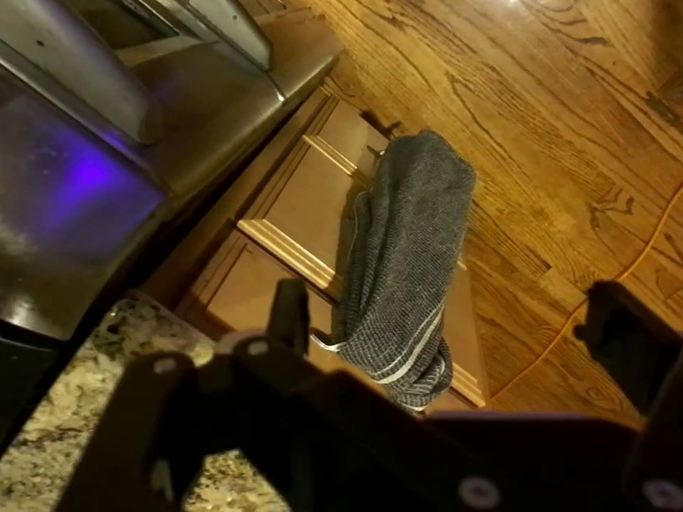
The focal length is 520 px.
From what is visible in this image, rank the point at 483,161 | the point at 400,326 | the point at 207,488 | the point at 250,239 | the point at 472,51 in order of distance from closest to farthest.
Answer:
the point at 207,488
the point at 400,326
the point at 250,239
the point at 472,51
the point at 483,161

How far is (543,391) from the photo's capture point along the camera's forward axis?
144.4 cm

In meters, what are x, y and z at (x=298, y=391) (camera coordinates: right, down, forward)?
(-0.008, 0.024, 0.093)

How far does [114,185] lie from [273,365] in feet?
0.723

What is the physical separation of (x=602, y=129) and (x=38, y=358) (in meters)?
1.125

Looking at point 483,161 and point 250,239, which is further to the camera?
point 483,161

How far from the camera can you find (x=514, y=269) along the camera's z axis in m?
1.276

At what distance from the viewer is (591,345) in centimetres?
15.7

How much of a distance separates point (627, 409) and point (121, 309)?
151.2 cm

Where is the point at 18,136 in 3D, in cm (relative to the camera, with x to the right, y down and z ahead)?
(-16.7, -6.2, 27.4)

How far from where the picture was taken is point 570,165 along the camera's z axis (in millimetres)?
1139

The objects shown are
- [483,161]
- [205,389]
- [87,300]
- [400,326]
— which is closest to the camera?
[205,389]

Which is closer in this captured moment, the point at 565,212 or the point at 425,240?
the point at 425,240

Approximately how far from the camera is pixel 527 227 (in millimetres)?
1220

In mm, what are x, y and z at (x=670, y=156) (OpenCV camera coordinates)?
(703, -212, 1104)

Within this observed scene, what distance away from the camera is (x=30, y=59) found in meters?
0.299

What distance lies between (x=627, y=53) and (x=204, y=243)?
97.5 cm

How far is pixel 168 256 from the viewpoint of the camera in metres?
0.411

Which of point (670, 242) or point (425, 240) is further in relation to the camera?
point (670, 242)

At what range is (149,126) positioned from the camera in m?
0.319

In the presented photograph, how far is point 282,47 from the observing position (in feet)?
2.264

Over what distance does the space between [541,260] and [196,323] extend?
1070 millimetres

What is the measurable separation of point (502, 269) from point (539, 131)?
0.343 metres
